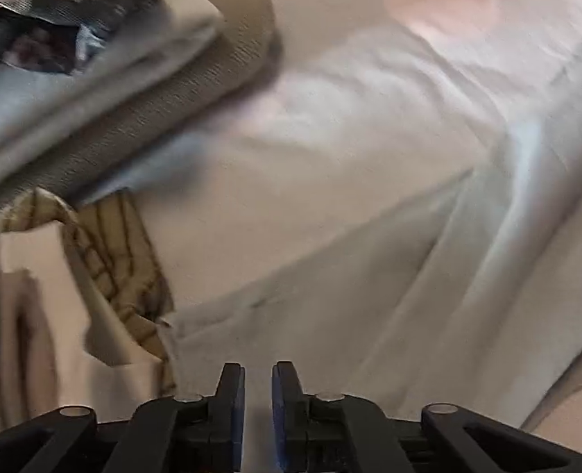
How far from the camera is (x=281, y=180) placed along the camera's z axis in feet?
0.864

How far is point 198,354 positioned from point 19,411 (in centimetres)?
7.9

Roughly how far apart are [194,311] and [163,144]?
110 millimetres

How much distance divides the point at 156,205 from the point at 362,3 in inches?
7.27

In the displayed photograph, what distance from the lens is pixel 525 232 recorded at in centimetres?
20.0

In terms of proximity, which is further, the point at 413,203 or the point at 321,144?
the point at 321,144

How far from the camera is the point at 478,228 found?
208 mm

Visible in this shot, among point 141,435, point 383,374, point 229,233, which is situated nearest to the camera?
point 141,435

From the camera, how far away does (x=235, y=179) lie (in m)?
0.267

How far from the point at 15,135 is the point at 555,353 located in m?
0.264

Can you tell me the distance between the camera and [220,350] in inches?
8.16

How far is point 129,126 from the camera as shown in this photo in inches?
10.08

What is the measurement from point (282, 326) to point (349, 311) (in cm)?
3.0

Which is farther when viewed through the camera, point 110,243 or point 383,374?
point 110,243

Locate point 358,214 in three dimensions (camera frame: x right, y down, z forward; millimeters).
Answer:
(32, -11, 248)

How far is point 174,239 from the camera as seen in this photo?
0.257 metres

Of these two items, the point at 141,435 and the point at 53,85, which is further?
the point at 53,85

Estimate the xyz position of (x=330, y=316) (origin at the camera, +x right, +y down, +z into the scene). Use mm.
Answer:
(17, 34, 222)

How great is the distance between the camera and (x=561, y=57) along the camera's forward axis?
0.898 ft

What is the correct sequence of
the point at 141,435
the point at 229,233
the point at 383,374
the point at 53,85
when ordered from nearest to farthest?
the point at 141,435
the point at 383,374
the point at 53,85
the point at 229,233

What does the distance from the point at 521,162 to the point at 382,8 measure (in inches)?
6.10

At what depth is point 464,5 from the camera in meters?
0.300

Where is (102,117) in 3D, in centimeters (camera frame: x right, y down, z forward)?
(-9.5, -6.1, 24.6)
